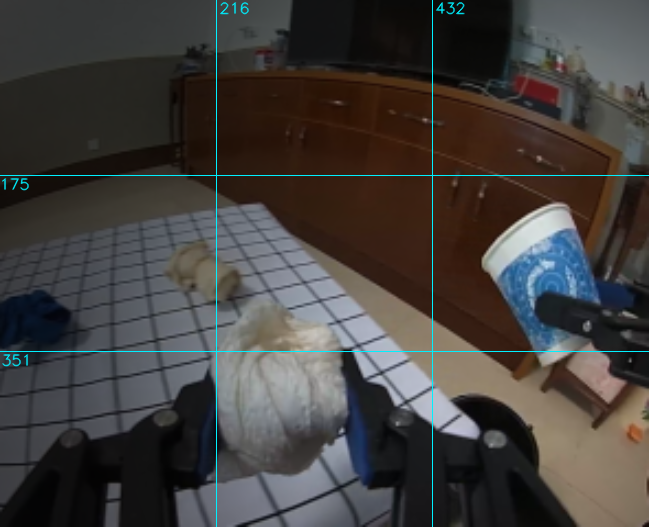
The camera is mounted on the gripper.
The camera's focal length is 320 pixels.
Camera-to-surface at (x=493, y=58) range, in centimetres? 87.0
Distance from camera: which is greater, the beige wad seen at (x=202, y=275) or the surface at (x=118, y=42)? surface at (x=118, y=42)
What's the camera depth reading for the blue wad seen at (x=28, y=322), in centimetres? 20.7
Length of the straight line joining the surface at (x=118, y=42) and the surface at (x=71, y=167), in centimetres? 106.5
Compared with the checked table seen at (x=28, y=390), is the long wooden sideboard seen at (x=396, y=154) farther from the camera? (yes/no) Yes.
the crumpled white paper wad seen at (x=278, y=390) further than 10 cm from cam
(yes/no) No.
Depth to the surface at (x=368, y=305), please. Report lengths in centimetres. 114.0
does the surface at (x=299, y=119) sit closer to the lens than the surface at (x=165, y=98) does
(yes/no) Yes.
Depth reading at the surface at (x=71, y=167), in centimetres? 183.6
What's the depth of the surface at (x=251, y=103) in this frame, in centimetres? 143.8
